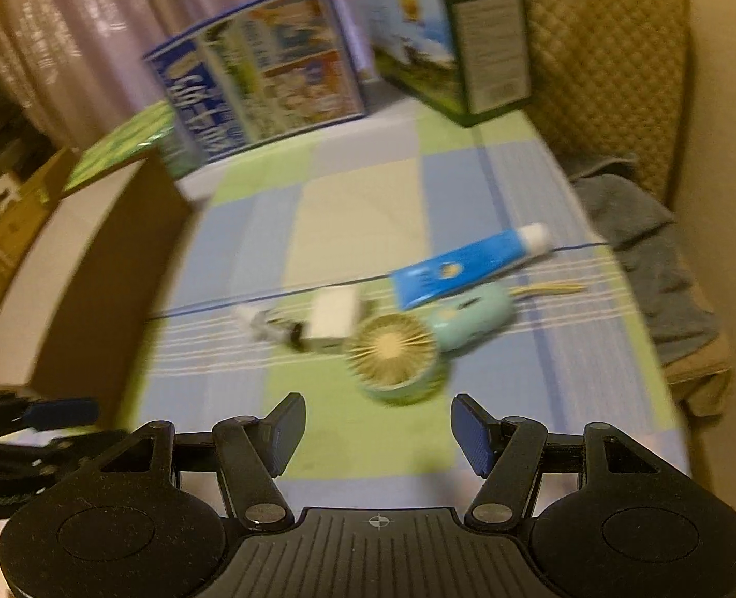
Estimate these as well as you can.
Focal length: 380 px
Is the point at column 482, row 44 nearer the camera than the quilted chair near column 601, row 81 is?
Yes
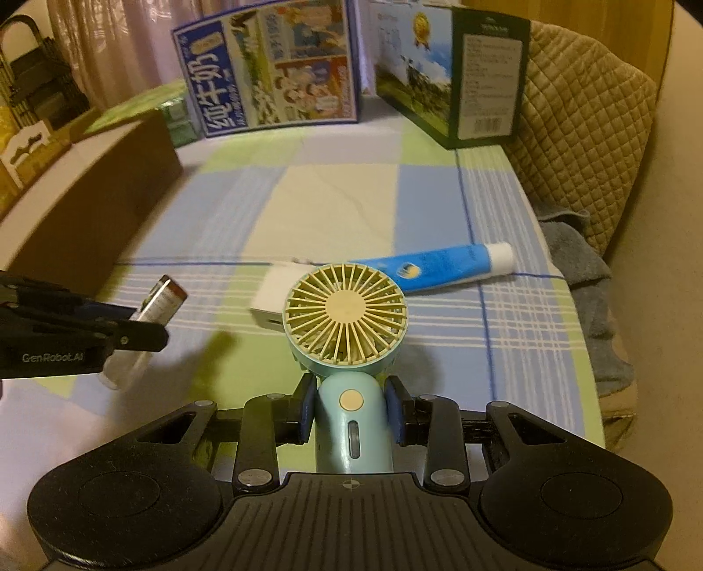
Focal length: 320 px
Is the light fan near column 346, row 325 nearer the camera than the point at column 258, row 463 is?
No
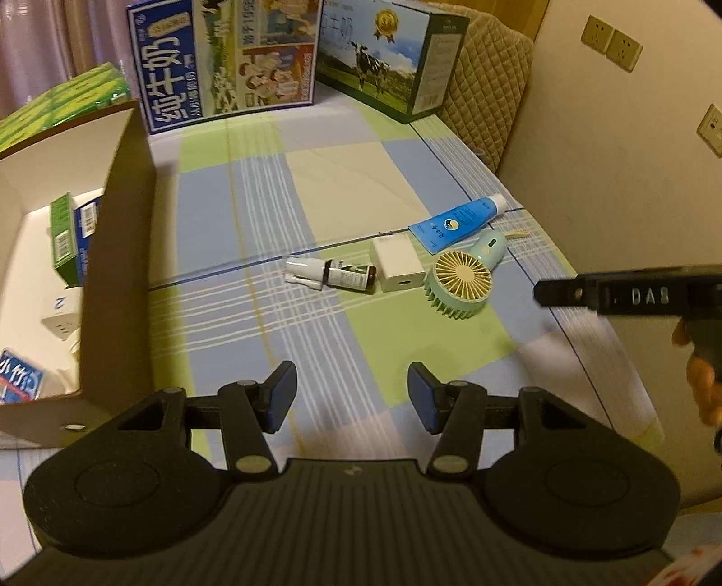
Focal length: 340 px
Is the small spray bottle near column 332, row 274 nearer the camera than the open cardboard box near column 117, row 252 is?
No
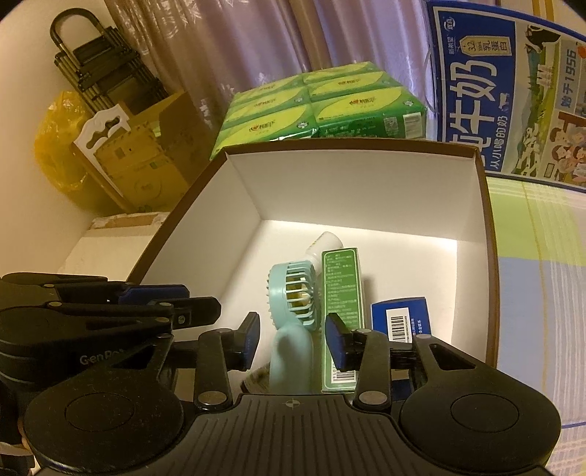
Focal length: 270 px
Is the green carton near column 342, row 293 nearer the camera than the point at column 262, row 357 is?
Yes
